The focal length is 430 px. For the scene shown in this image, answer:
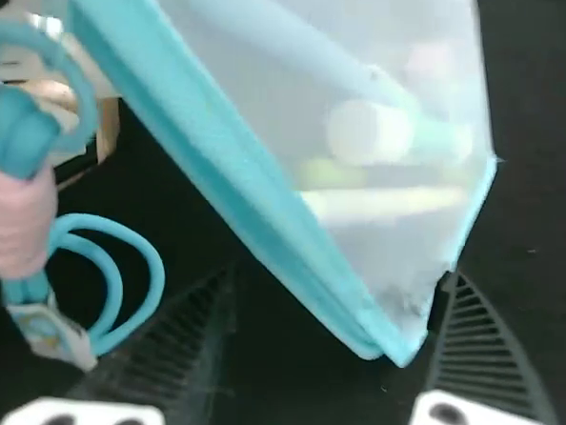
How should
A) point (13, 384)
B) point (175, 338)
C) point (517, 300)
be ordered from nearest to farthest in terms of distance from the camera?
point (175, 338) < point (13, 384) < point (517, 300)

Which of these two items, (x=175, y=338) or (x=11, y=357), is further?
(x=11, y=357)

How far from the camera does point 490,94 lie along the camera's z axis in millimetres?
272

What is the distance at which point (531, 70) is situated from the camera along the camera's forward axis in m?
0.29

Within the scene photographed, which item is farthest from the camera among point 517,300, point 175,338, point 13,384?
point 517,300

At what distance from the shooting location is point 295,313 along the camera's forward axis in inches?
7.60

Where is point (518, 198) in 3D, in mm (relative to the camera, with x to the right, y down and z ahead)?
(137, -8, 254)

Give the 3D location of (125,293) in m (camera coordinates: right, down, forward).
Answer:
(-0.063, 0.032, 0.172)

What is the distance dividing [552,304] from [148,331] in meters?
0.23

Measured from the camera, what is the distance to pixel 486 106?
269 millimetres

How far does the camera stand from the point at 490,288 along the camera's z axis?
0.752ft

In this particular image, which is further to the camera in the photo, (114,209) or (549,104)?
(549,104)

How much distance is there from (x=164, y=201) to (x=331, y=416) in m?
0.12

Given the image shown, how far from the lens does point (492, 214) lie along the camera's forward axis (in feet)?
0.80

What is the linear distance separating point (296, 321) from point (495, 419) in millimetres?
123

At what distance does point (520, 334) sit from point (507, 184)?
85 mm

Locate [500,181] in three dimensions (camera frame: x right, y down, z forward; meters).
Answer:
(0.126, -0.018, 0.253)

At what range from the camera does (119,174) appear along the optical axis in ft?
0.60

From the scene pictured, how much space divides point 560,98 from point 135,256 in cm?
29.0

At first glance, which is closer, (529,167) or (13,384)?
(13,384)

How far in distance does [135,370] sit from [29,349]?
94mm

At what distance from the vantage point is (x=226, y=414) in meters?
0.17

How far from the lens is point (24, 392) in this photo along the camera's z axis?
15.3 centimetres
